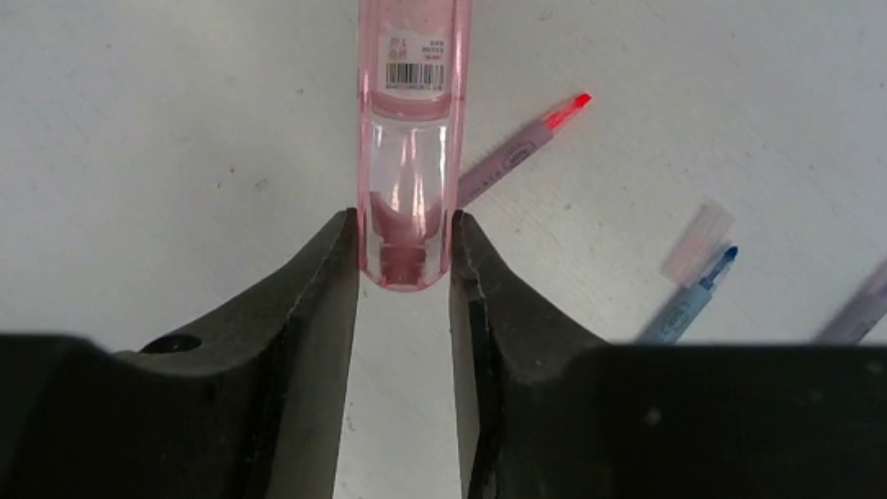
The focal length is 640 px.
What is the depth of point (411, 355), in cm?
28.4
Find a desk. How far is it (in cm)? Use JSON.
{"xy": [154, 166], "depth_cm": 28.4}
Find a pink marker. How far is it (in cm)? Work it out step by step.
Pixel: (413, 49)
Edge pixels: (359, 30), (469, 34)
Span in pixels = √((469 − 359)² + (34 − 30)²) = 110 px
Real span ≈ 2.5 cm
Depth = focal length × real span ÷ span in pixels = 640 × 2.5 ÷ 110 = 14.5 cm
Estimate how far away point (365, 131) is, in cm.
14.3
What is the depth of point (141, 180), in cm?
28.3
